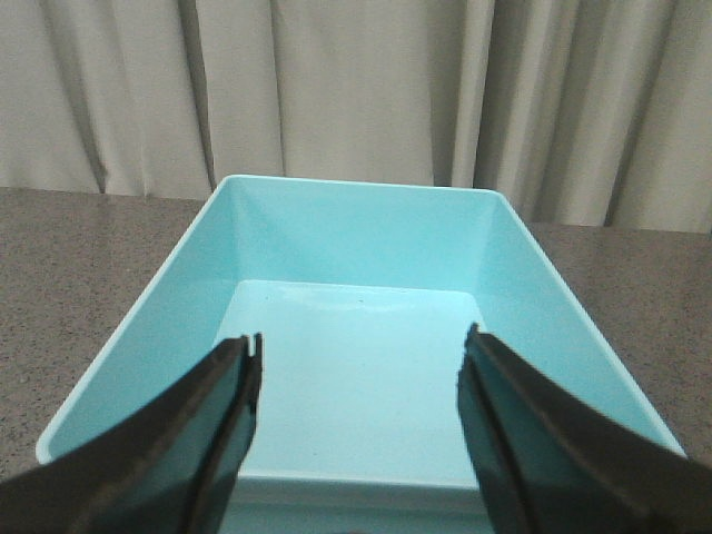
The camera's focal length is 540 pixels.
Find the real distance, not the image one, between the spot at (614, 141) and the spot at (580, 162). Roughly is fine.
Answer:
Roughly 4 cm.
Distance of the spot at (412, 191) from the lens? Roughly is fine.
Answer:
Roughly 47 cm.
distance from camera to the spot at (300, 68)? Roughly is fine.
Answer:
Roughly 63 cm.
Estimate how far from the lens the spot at (580, 162) is. Roughly is fine.
Answer:
Roughly 67 cm.
How far is the spot at (614, 141) from where the picture was taken? Roughly is fine.
Answer:
Roughly 65 cm.
Please report the distance between the lens and the spot at (546, 70). Roughly is fine.
Answer:
Roughly 63 cm.
